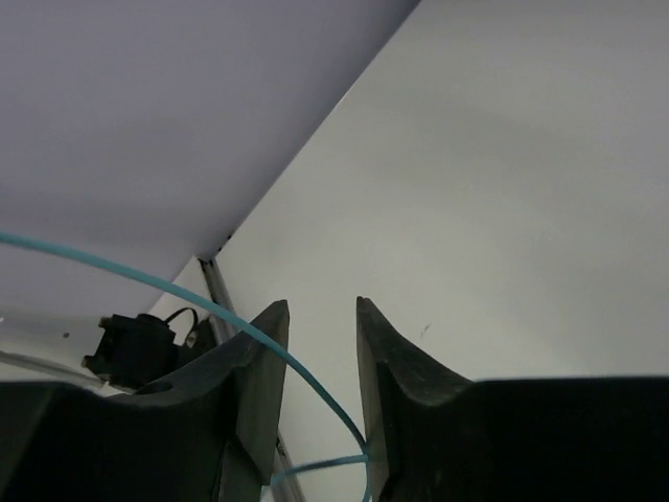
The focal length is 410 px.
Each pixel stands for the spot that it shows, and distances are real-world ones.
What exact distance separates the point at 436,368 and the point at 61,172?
72.8 centimetres

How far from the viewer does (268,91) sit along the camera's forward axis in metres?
0.70

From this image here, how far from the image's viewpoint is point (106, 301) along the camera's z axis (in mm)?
771

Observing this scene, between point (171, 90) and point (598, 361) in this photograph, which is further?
point (171, 90)

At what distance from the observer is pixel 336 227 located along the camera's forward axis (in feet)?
1.75

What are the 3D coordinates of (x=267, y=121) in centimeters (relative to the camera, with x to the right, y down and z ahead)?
(-12.2, -23.2, 72.2)

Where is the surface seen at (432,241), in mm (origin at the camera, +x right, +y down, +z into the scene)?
(96, -13, 413)

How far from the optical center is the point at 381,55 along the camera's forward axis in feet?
2.20

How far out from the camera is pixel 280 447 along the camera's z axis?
1.377 ft

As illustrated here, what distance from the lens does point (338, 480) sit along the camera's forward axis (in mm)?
357

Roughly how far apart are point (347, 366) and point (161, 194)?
0.49 m

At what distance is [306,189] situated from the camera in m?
0.63

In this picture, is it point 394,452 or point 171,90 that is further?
point 171,90

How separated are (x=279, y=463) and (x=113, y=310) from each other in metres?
0.54

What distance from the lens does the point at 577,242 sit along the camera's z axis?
0.31m

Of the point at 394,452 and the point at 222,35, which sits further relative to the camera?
the point at 222,35

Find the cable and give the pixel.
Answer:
(157, 281)

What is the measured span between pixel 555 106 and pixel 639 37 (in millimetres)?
83
